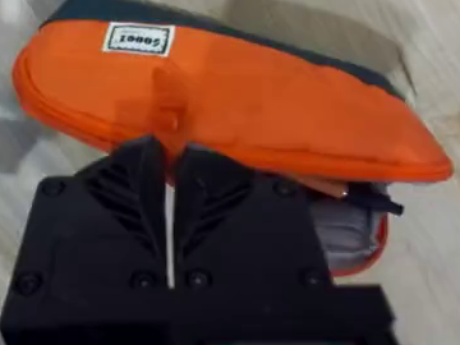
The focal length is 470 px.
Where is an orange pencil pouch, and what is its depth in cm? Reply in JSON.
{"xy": [237, 106], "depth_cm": 22.8}
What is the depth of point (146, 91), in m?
0.232
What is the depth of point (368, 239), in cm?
26.1
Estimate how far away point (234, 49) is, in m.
0.248
